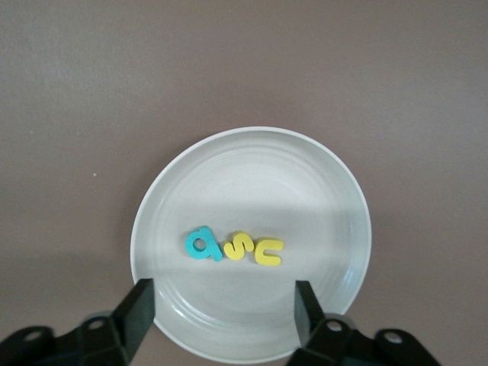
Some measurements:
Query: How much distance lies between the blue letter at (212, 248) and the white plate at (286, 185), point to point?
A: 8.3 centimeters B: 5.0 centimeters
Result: A: 8.3 centimeters
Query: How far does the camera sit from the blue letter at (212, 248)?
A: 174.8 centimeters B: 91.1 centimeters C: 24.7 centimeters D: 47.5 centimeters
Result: C: 24.7 centimeters
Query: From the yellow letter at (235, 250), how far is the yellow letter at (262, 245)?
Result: 2.4 centimeters.
